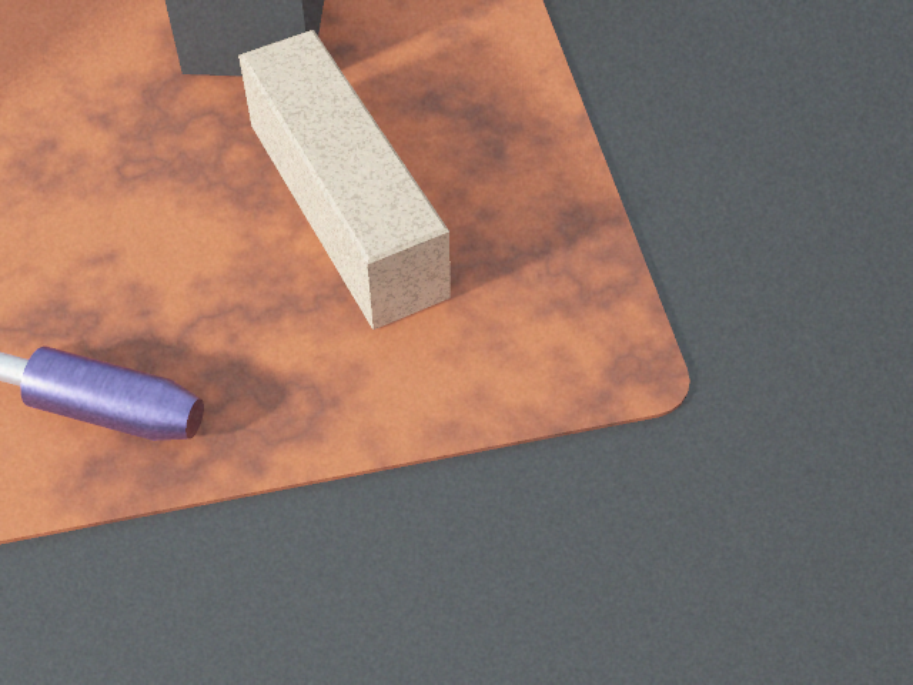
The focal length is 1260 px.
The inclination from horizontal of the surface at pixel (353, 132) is 0°.
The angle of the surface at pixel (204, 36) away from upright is 0°.
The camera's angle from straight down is 35°.
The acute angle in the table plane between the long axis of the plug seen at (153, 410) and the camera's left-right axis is 17°.
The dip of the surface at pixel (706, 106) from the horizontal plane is 0°.
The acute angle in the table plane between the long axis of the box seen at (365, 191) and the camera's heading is 28°.
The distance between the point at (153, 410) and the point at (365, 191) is 0.06 m.
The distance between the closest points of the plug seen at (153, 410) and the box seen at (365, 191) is 0.04 m.
